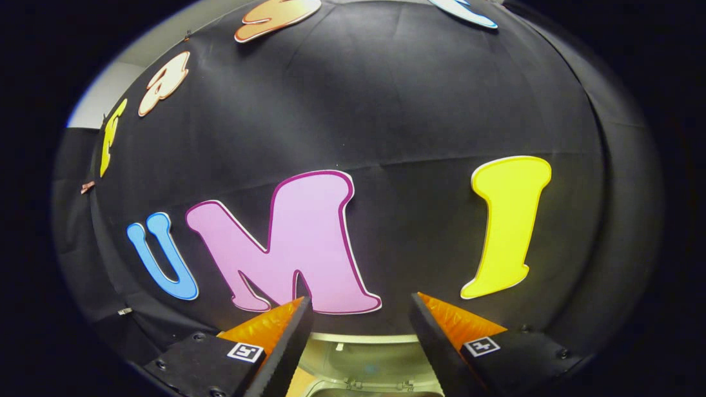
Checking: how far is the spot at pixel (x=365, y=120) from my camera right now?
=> Roughly 0.256 m.
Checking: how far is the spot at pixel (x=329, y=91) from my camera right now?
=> Roughly 0.254 m.
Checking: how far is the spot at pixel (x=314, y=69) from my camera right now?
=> Roughly 0.248 m.
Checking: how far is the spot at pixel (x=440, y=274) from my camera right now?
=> Roughly 0.293 m.
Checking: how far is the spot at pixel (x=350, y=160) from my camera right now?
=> Roughly 0.270 m.
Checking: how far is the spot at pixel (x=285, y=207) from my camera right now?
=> Roughly 0.292 m.
